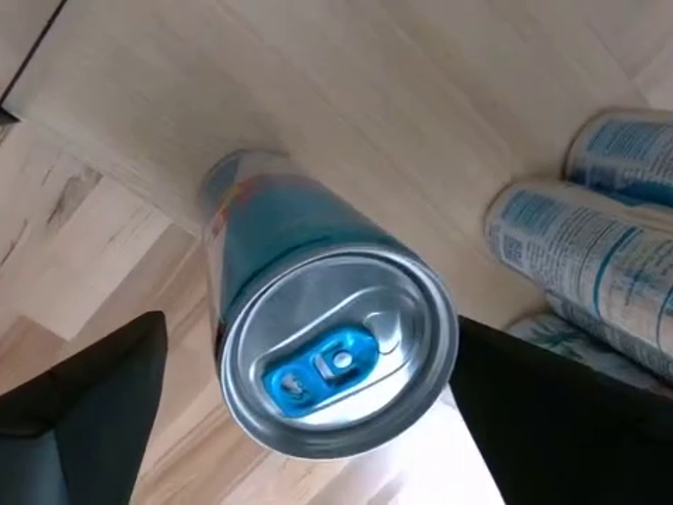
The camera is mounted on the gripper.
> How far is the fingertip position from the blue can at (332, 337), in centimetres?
Approximately 1.5 cm.
